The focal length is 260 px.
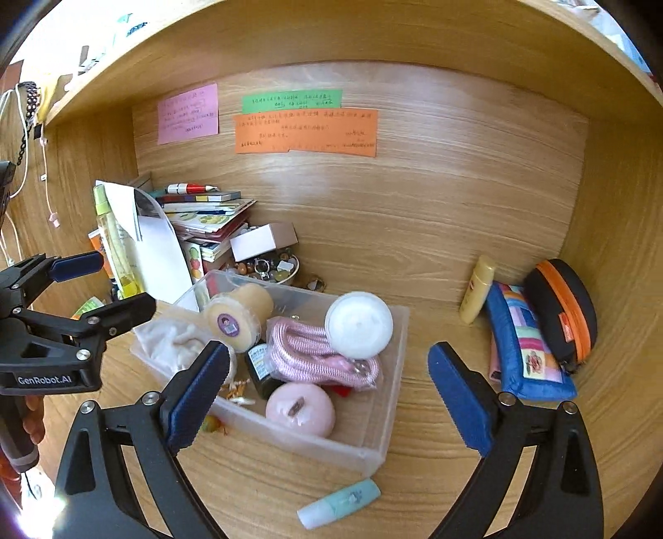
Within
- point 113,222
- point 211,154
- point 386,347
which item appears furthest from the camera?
point 211,154

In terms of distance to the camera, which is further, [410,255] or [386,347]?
[410,255]

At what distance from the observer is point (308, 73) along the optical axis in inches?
10.08

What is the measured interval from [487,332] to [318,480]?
306mm

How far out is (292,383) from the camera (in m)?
0.21

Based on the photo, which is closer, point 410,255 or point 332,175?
point 332,175

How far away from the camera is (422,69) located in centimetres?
22.2

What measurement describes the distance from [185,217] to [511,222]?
460 mm

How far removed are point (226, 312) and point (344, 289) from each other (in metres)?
0.21

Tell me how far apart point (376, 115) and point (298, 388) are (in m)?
0.32

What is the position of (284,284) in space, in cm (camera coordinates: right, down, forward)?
(-5.8, 1.1, 34.2)

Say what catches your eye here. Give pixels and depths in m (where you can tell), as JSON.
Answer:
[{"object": "tabletop", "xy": [435, 476], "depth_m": 0.169}, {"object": "clear bin", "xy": [385, 414]}]

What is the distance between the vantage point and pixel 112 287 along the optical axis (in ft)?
1.23

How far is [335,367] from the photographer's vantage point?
22.6cm

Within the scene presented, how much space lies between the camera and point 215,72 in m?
0.23

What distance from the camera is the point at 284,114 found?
296 millimetres

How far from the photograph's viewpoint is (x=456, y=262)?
1.143ft

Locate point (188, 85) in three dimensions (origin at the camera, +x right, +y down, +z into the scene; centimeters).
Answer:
(-22.4, -30.7, 28.1)
